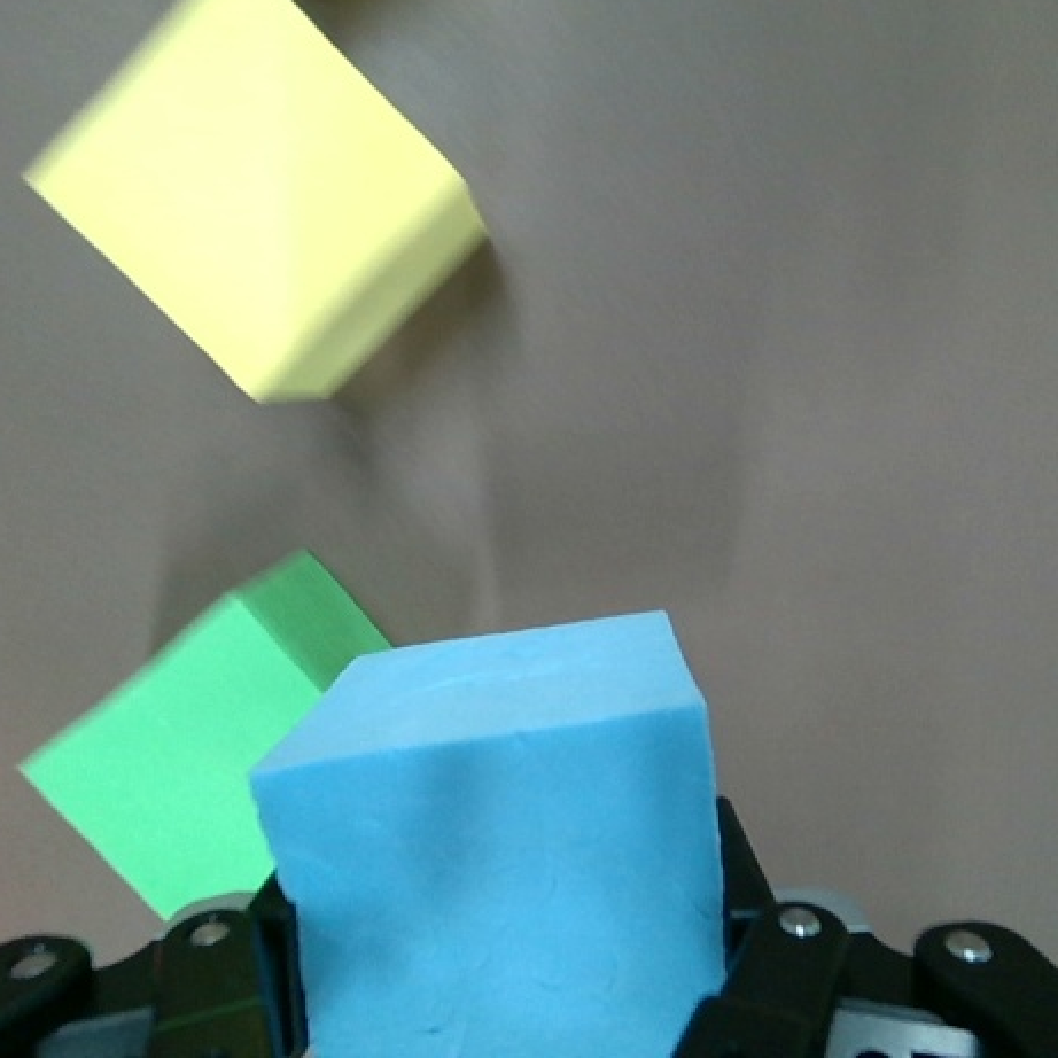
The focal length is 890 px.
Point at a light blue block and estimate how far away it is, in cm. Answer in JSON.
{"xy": [485, 815], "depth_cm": 11.3}
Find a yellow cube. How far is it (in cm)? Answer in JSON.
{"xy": [242, 173], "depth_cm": 17.3}
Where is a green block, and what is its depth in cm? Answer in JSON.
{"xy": [150, 772], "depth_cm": 19.1}
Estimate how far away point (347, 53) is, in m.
0.226
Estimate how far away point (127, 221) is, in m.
0.174
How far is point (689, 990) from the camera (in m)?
0.116
